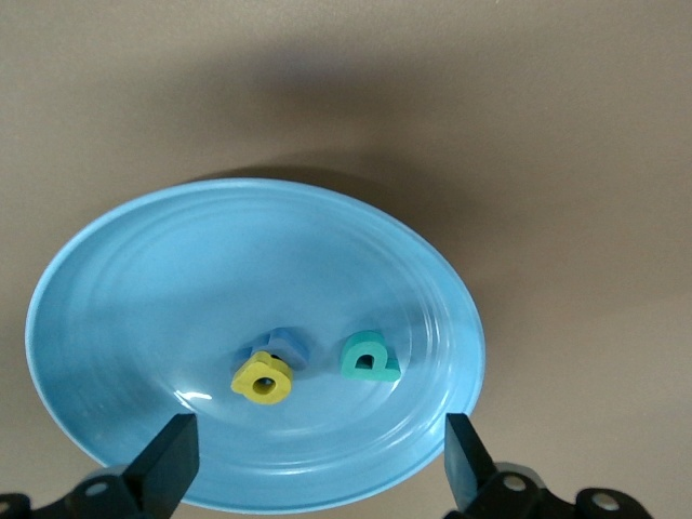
1. How far apart, point to point, are point column 238, row 494 and point column 518, row 167? Give it in centimeters. A rough figure will do.
22
2. Checking: how far is point column 521, row 464 from my camera right now? Give it in centimeters. A rough figure will do.
27
3. In this picture, how far from the camera is point column 588, row 399? Give it in centimeters. A rough figure will do.
24
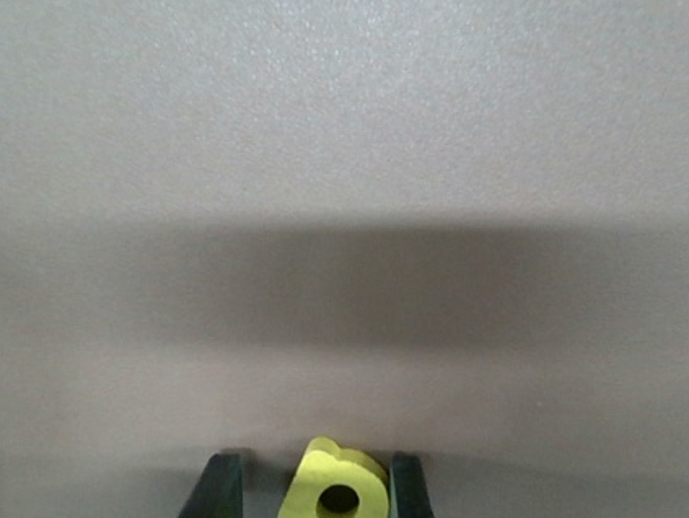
4. How far apart, point to point, are point column 136, row 215 and point column 67, row 170? Give it in centimeters. A rough figure will do.
2
5. Checking: how far is point column 62, row 305 from my camera right now? Give it in centimeters. A rough figure will do.
16
6. In this picture, how far from the camera is point column 67, row 170? Give it in centimeters. A rough figure will do.
15
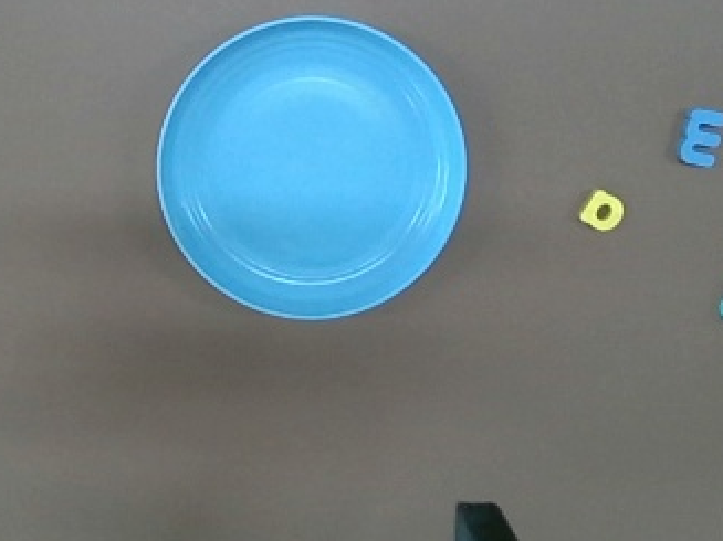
7. How far apart, point to point, are point column 319, row 221 and point column 640, row 462? Give it in centimeters. A rough figure will do.
29
8. Checking: how far is point column 525, row 1 from my camera right now? Give it in centimeters. A rough figure will do.
55
9. In this picture, how far from the camera is point column 640, row 462? Give it in centimeters. A rough figure will do.
65
